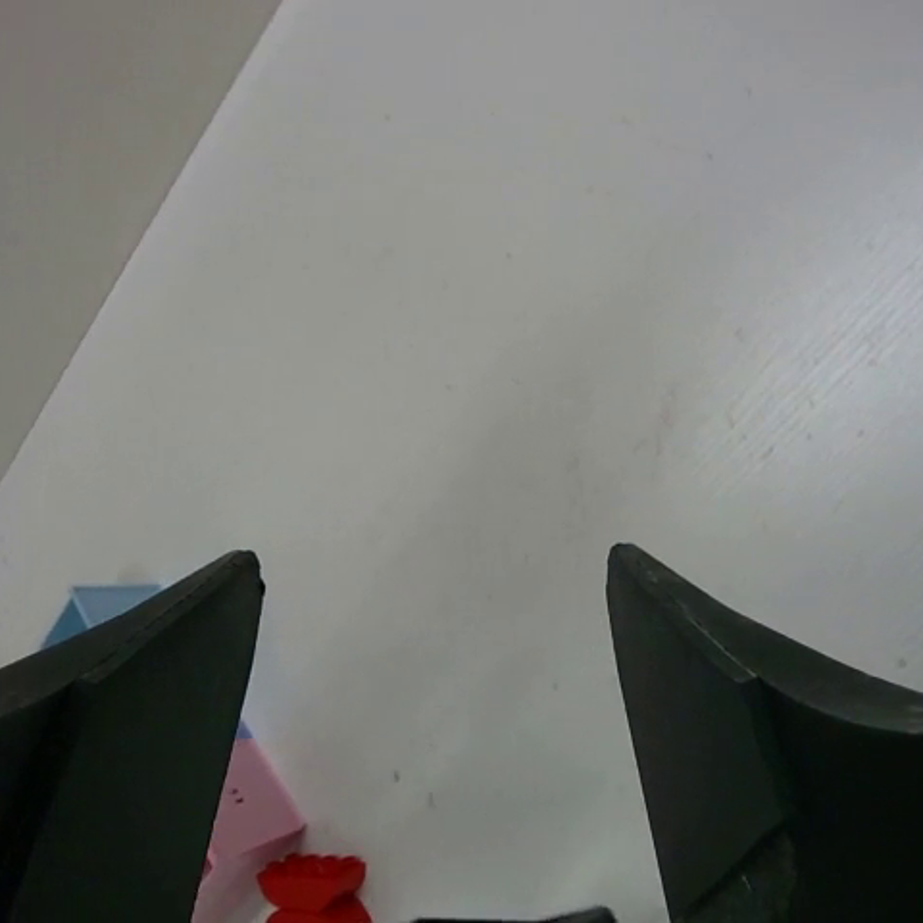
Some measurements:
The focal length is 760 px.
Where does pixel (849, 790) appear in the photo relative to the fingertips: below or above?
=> Pixel (849, 790) appears below the fingertips in the photo.
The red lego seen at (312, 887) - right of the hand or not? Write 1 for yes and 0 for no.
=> 0
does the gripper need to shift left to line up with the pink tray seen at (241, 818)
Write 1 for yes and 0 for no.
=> 1
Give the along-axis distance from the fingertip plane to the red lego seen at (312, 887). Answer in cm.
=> It's 1.7 cm.
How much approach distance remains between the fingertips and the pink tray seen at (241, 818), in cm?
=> 5.3 cm in the pointing direction.
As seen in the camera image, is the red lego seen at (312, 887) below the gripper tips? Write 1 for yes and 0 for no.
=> 1.
